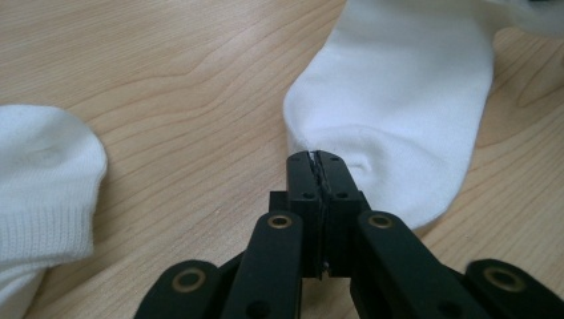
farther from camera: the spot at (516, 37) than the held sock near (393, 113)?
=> yes
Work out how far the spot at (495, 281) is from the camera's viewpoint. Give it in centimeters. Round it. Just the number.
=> 5
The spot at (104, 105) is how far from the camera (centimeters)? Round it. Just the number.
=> 13
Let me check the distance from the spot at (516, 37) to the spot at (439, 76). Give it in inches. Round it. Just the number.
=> 3
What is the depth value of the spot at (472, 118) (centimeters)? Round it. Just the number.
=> 12
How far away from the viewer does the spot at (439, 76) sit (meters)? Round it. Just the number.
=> 0.14
